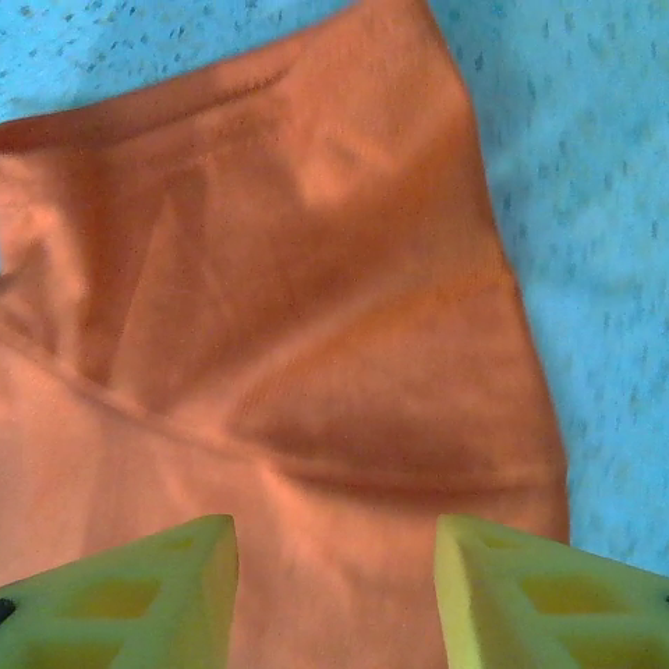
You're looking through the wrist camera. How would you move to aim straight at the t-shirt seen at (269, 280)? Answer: Shift 2 cm left and 2 cm up.
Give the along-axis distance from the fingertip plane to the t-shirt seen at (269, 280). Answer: Still 8 cm.
